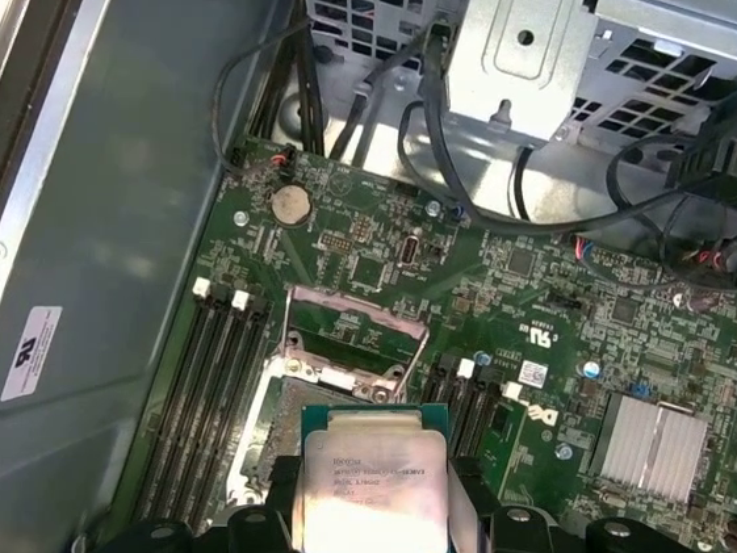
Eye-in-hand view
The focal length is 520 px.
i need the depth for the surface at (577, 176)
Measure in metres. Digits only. 0.291
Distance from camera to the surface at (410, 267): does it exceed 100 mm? Yes
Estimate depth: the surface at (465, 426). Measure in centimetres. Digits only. 26.2
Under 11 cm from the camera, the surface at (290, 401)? No
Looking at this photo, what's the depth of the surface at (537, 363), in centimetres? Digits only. 27.0
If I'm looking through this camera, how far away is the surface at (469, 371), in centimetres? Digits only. 25.1
